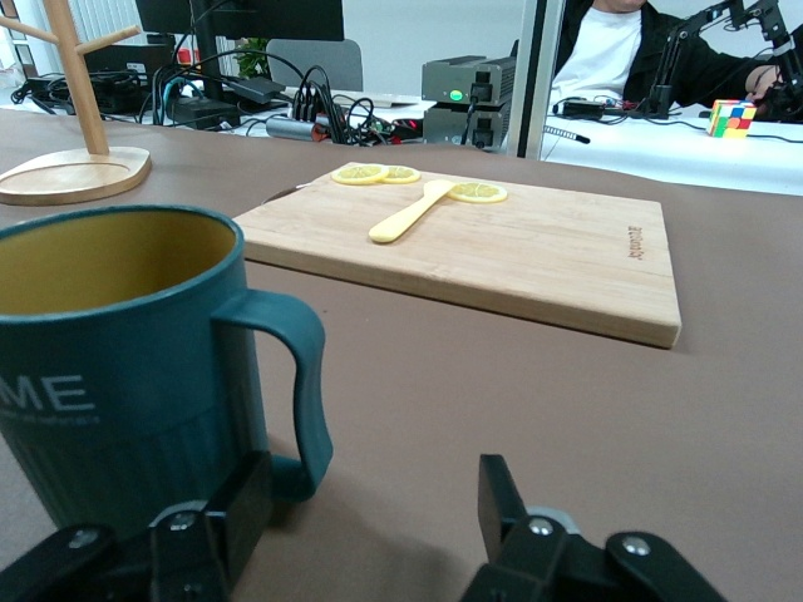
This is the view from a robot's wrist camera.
Input: How many millimetres is the dark teal cup from the camera along each axis? The axes are x right, y up, z backward; give signed x, y, z.
Output: [-72, -17, -119]
